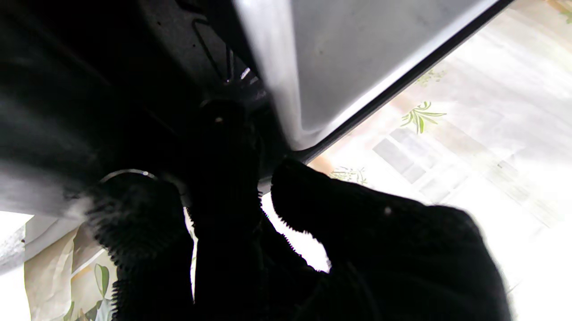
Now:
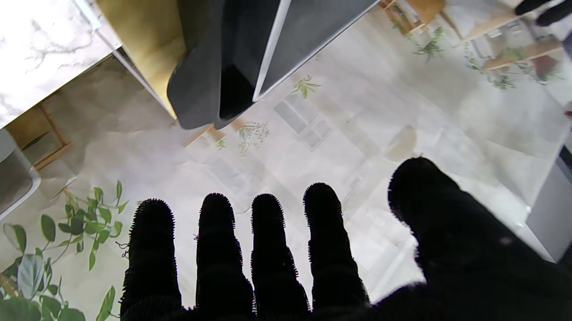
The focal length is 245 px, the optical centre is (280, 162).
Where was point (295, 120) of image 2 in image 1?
[406, 164]
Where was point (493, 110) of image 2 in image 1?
out of view
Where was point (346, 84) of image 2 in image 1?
[490, 109]
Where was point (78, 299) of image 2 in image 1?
out of view
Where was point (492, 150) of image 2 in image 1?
out of view
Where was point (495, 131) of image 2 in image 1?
out of view
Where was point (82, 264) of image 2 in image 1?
out of view
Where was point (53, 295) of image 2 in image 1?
out of view
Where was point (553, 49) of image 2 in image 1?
out of view
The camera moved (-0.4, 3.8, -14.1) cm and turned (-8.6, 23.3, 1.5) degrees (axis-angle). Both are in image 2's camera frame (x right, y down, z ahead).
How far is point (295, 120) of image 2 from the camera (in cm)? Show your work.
Match in image 1: (406, 164)
Lens distortion: small
With the camera's turn undone = (406, 164) rotated by (8.6, -23.3, -1.5) degrees = (297, 127)
Parallax in y = 127 - 120 = 7 px, too small to triangulate
Depth ≈ 63.9 cm
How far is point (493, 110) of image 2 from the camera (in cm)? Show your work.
Match in image 1: out of view, so can't triangulate
Depth ≈ 84.2 cm
